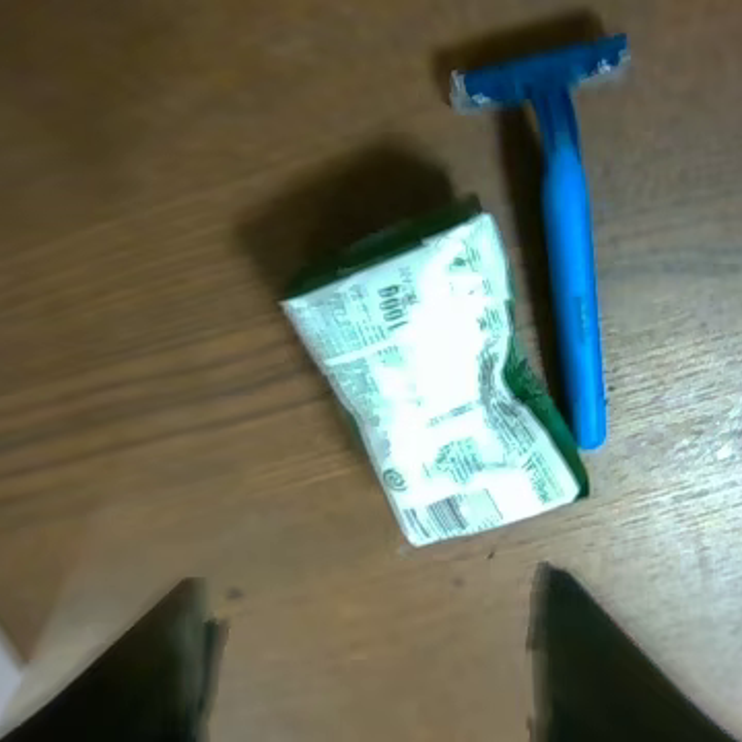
> What's the distance between the gripper's fingertips and the blue razor?
13.4 cm
